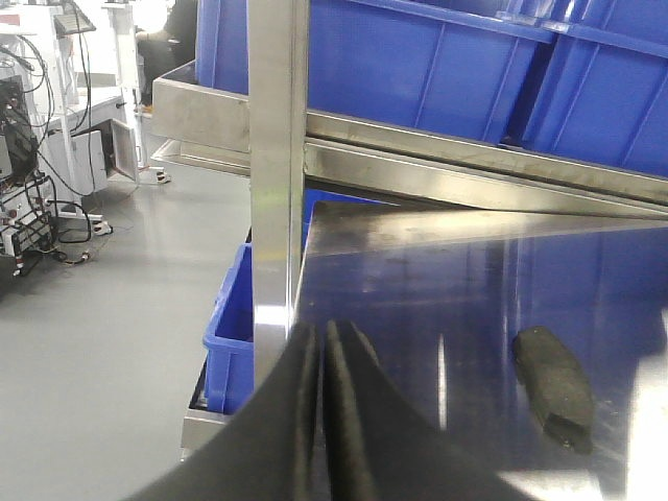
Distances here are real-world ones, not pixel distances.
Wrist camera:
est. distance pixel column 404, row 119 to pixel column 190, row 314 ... 126.1cm
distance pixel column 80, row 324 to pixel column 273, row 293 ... 125.6cm
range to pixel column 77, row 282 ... 192.7cm
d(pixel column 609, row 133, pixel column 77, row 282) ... 181.4cm
